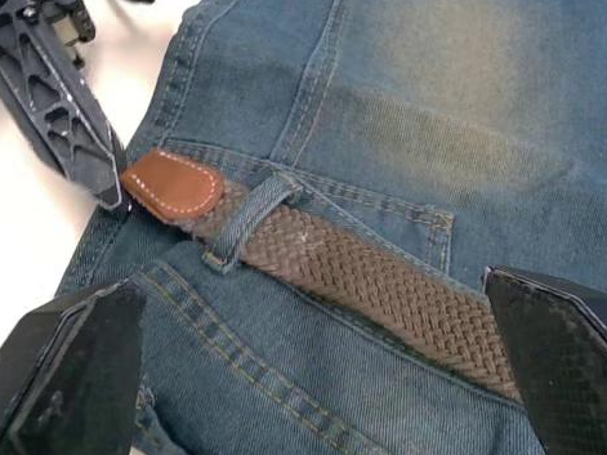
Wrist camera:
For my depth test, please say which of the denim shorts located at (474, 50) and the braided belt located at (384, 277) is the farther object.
denim shorts
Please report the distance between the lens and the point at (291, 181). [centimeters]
23.7
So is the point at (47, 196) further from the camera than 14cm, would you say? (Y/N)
Y.
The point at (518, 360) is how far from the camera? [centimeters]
9.1
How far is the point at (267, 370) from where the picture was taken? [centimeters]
20.2
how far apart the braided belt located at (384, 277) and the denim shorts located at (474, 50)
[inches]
6.4
